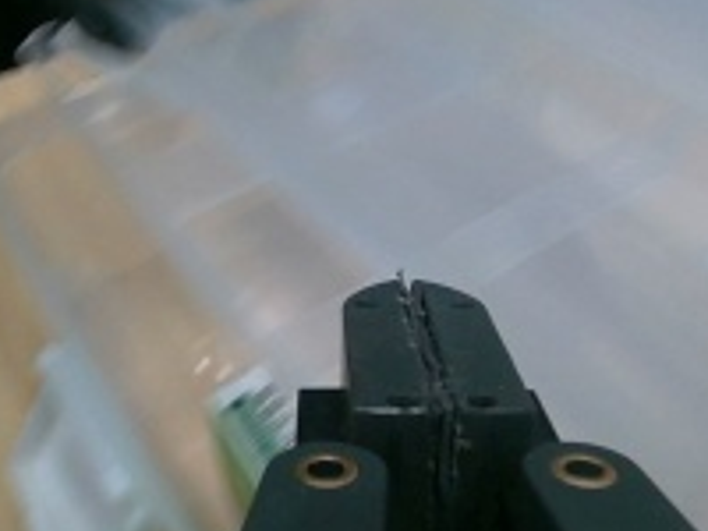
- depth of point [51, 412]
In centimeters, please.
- approx. 26 centimeters
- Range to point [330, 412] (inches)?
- approx. 4 inches
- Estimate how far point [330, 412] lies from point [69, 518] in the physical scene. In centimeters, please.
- approx. 18 centimeters
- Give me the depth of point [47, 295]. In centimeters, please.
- approx. 39 centimeters
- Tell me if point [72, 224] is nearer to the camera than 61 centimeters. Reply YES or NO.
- YES
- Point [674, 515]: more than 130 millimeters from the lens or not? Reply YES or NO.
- NO
